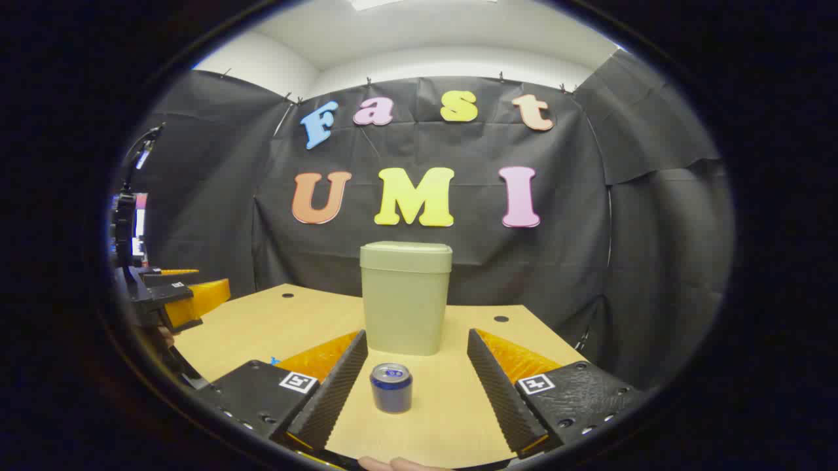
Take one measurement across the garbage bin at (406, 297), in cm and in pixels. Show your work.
True size: about 18.7 cm
Edge pixels: (362, 296), (446, 300)
Size in pixels = sqrt((446 - 362)^2 + (300 - 296)^2) = 84 px
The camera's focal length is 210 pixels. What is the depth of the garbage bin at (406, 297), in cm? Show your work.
Depth = focal length * true size / size in pixels = 210 * 18.7 / 84 = 46.8 cm
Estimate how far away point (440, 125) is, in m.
0.892
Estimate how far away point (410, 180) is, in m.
0.918
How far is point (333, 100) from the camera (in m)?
0.926
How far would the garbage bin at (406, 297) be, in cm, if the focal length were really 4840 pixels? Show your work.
Depth = focal length * true size / size in pixels = 4840 * 18.7 / 84 = 1077.5 cm
